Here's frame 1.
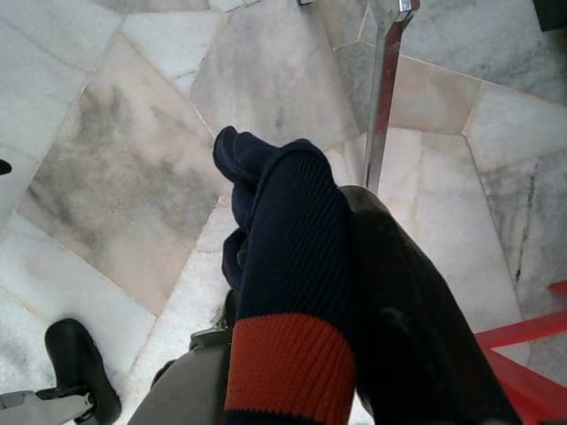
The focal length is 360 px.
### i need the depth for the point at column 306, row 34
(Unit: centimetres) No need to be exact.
The point at column 306, row 34 sits about 67 cm away.

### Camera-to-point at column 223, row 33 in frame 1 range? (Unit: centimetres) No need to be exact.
Looks like 67 cm.

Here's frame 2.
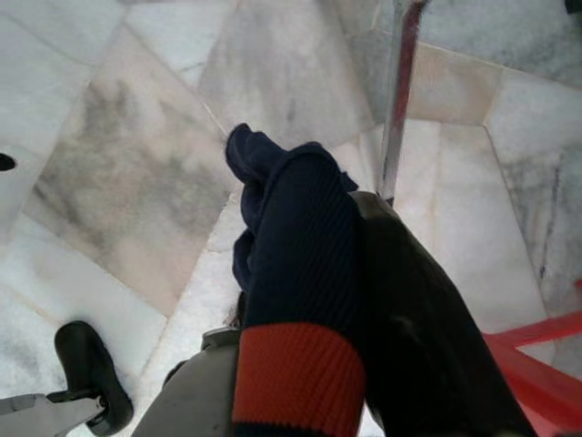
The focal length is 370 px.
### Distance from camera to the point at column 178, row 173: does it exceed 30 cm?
Yep

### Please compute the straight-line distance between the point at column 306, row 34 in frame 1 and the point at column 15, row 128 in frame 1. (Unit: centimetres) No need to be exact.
That's roughly 56 cm.

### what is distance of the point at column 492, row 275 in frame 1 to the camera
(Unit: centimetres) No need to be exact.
About 67 cm from the camera.

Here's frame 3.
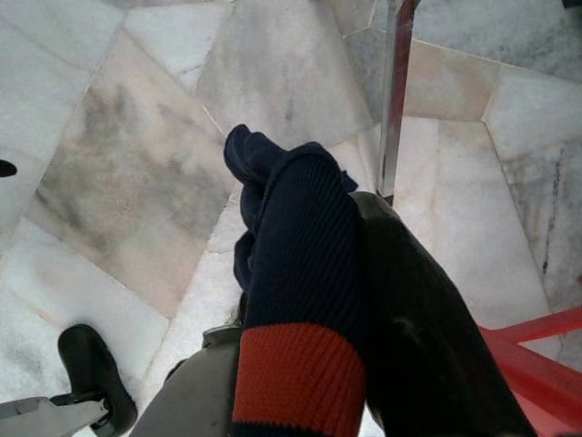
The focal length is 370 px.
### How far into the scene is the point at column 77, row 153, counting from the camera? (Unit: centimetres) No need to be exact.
The depth is 64 cm.

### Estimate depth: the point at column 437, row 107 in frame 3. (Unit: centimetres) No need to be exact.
Its depth is about 67 cm.

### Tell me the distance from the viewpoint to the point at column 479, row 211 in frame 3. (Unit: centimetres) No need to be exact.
It's 67 cm away.

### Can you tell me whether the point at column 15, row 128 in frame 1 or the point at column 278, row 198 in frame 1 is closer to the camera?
The nearer one is the point at column 278, row 198 in frame 1.

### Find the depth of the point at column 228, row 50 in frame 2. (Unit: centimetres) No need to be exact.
Looks like 66 cm.

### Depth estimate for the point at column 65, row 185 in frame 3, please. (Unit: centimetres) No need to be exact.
64 cm, roughly.

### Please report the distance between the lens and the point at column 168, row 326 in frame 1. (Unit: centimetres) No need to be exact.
About 63 cm from the camera.

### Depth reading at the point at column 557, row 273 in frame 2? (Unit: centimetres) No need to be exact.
Roughly 67 cm from the viewpoint.

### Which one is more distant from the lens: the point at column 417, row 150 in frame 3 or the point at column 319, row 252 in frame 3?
It would be the point at column 417, row 150 in frame 3.

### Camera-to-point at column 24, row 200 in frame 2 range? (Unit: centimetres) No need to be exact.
Approximately 63 cm.

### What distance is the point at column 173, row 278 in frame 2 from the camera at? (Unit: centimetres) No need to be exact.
About 63 cm.

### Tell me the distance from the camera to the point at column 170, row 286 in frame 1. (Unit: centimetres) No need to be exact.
I'd estimate 63 cm.

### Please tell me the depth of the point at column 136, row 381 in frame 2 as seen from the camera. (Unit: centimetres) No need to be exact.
Somewhere near 62 cm.

